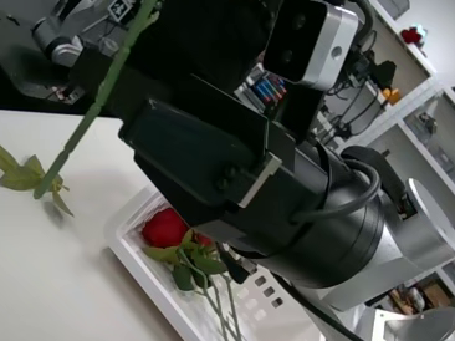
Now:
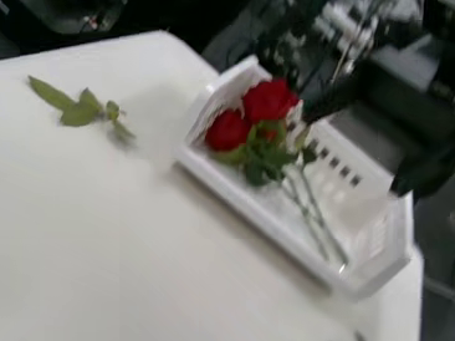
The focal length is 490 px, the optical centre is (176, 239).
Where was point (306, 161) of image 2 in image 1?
[234, 274]
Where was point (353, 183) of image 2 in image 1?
[276, 303]
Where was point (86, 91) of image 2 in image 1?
[33, 158]
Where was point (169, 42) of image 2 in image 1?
hidden
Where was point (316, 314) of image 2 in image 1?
out of view
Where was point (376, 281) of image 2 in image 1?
out of view
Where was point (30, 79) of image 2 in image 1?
out of view
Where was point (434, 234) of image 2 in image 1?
out of view
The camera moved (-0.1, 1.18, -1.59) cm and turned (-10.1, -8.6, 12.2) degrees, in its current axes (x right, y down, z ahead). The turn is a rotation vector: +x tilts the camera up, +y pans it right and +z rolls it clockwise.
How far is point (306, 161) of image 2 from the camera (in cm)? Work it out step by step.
In image 1: (234, 274)
Lens distortion: small
With the camera's turn undone = (234, 274) rotated by (10.1, 8.6, -12.2) degrees = (308, 166)
Shift in y = 166 - 161 = 5 px, too small to triangulate
Depth by eye ≈ 75.9 cm
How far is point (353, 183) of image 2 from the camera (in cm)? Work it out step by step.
In image 1: (276, 303)
Lens distortion: small
With the camera's turn undone = (276, 303) rotated by (10.1, 8.6, -12.2) degrees = (357, 186)
Shift in x = 357 - 353 = 4 px, too small to triangulate
Depth by eye ≈ 88.0 cm
